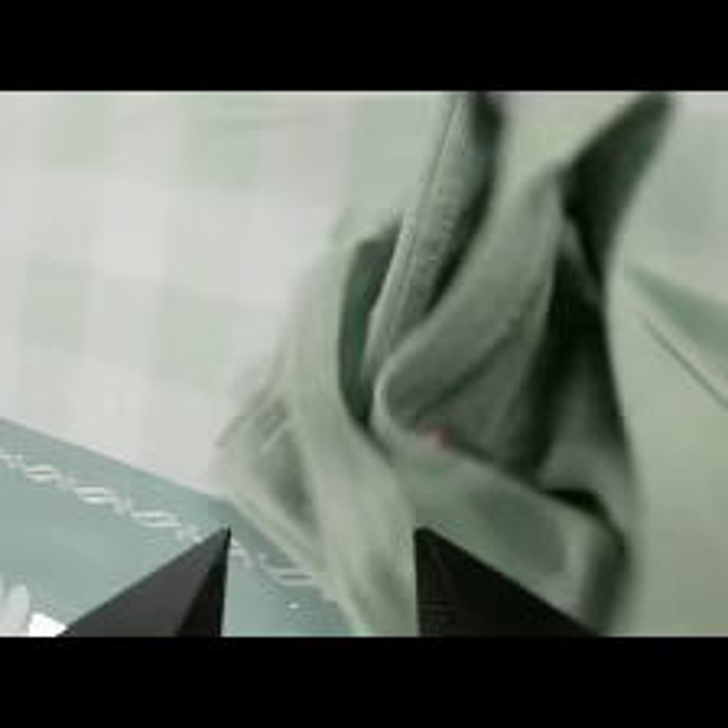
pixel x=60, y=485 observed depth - 14.2 inches
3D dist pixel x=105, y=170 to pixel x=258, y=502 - 6.6 inches
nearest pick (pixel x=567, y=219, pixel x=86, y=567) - pixel x=567, y=219
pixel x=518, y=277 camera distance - 9.2 inches
